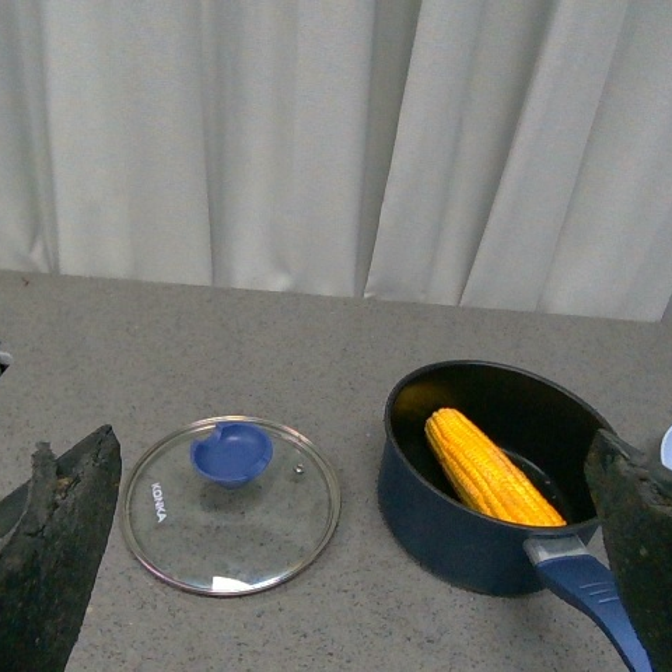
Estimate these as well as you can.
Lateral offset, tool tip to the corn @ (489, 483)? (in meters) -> right 0.125 m
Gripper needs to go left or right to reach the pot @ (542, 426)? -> right
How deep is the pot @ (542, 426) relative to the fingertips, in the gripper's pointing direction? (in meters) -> 0.285 m
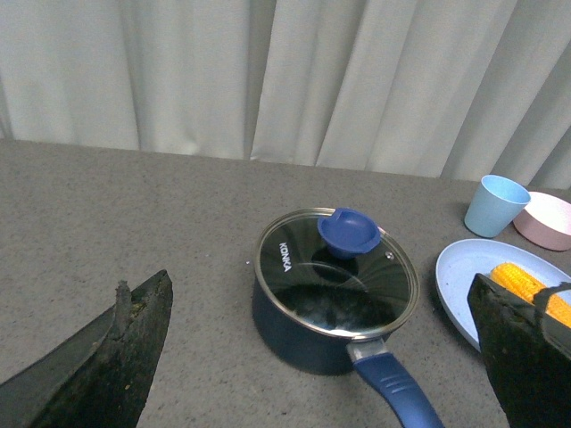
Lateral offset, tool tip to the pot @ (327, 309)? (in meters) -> right 0.028 m
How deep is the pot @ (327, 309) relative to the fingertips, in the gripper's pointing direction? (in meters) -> 0.157 m
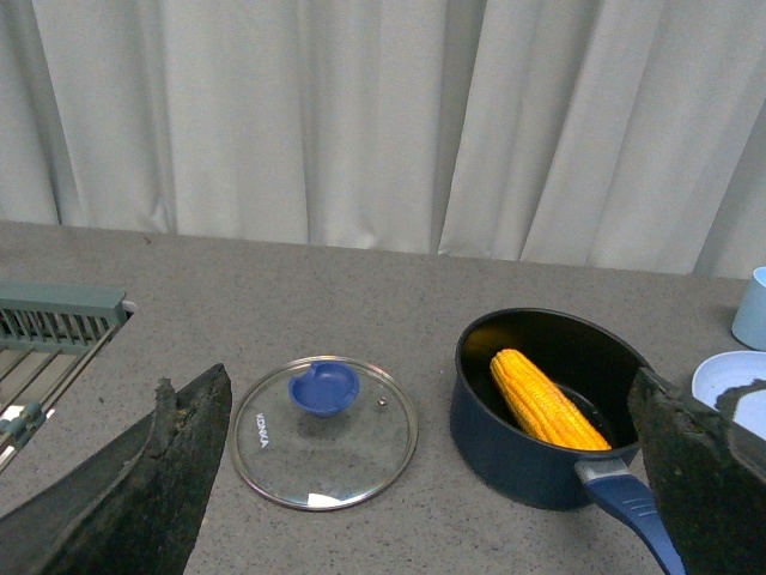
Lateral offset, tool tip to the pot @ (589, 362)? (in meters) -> right 0.190 m
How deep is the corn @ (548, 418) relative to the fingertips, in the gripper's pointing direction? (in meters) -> 0.207 m
